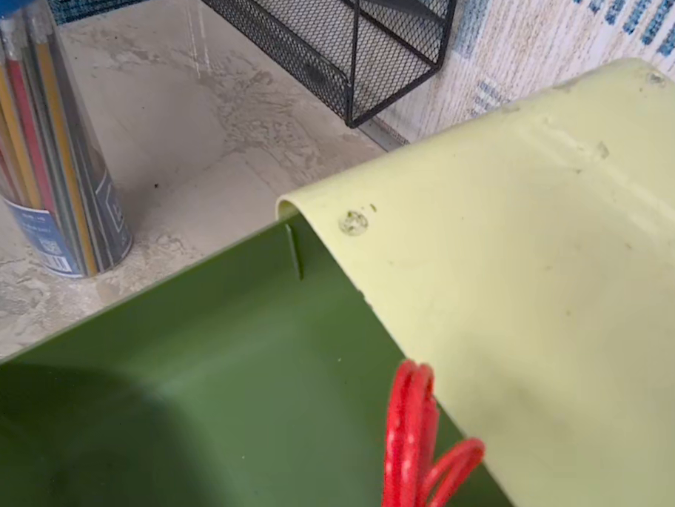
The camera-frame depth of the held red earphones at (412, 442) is 8.4 centimeters.
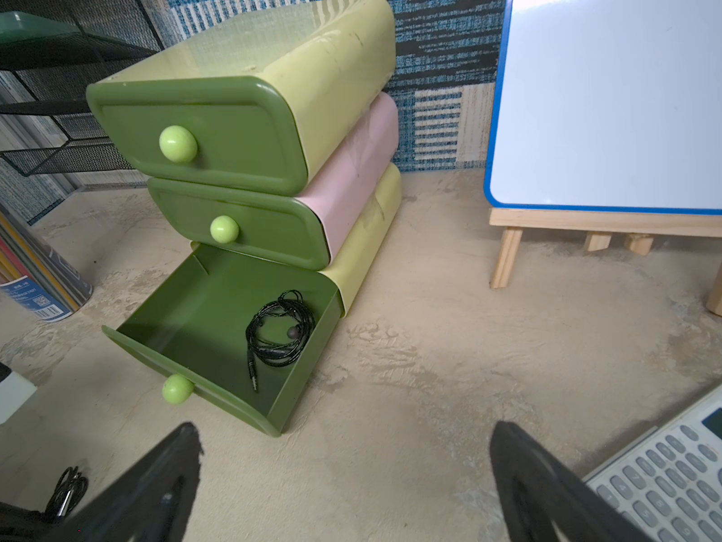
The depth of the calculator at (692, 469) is 20.9 centimeters.
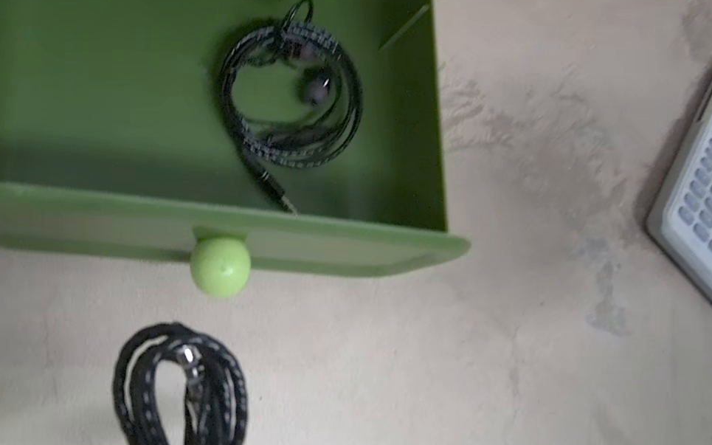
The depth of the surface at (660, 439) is 33.7 centimeters.
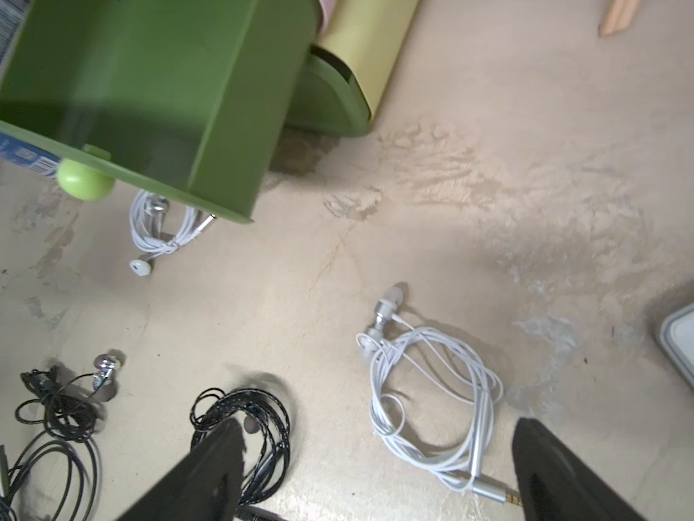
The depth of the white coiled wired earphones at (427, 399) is 18.7 centimeters.
